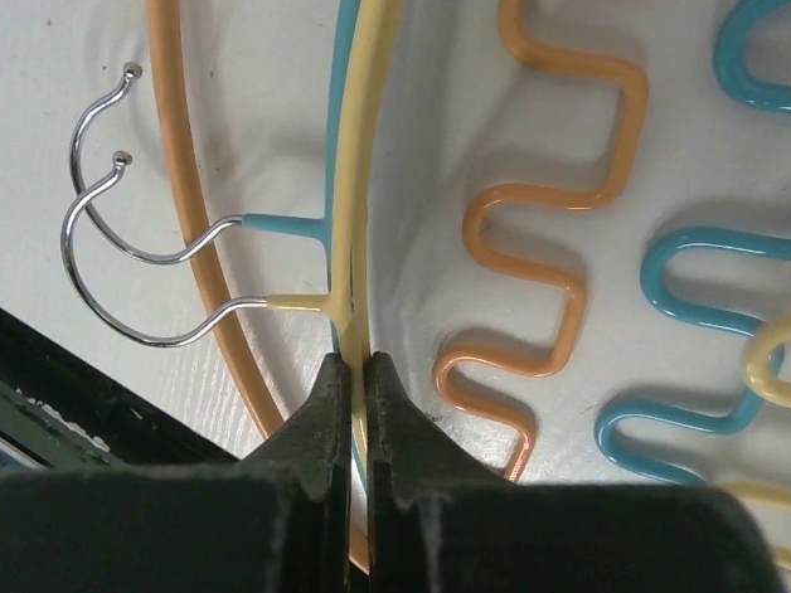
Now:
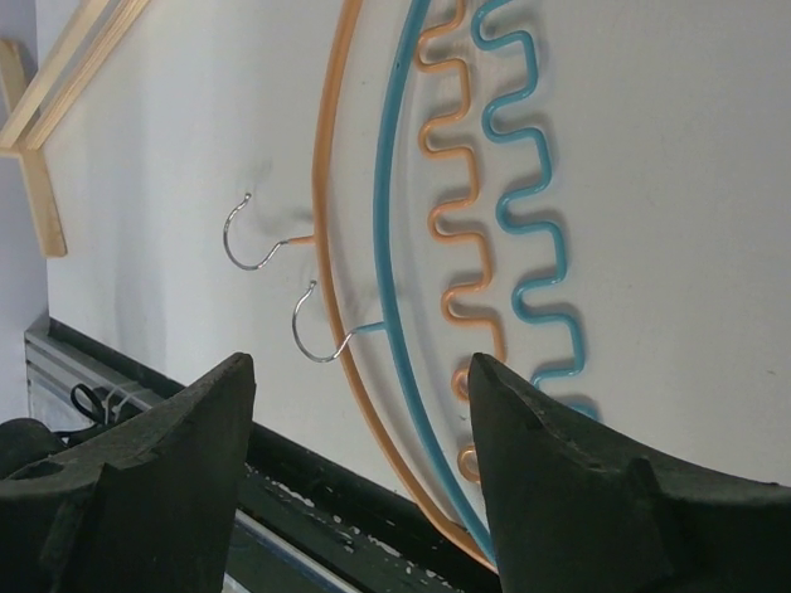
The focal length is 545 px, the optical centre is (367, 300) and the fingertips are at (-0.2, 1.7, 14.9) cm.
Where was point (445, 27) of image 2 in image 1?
out of view
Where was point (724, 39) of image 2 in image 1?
out of view
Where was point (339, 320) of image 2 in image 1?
[196, 186]
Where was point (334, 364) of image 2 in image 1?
[179, 267]
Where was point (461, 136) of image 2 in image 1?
out of view
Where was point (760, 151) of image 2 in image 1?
out of view
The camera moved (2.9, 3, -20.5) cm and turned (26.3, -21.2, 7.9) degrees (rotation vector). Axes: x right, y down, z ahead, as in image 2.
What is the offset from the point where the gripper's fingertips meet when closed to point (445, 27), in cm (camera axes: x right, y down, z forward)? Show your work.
Match in image 1: out of view, so can't triangulate
Depth ≈ 28.4 cm
Right of the camera ≈ 4.1 cm
Down from the camera ≈ -14.4 cm
From the fingertips = (right, down, depth) - fingertips = (4.1, -14.4, 28.4) - (-0.2, 1.7, 14.9) = (4.3, -16.1, 13.5) cm
Would closing now pinch that exact spot? no
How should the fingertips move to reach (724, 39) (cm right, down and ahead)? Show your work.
Match in image 1: out of view, so can't triangulate
Depth ≈ 21.8 cm
Right of the camera ≈ 14.5 cm
Down from the camera ≈ -10.6 cm
From the fingertips = (right, down, depth) - fingertips = (14.5, -10.6, 21.8) - (-0.2, 1.7, 14.9) = (14.7, -12.3, 6.9) cm
Would closing now pinch that exact spot? no
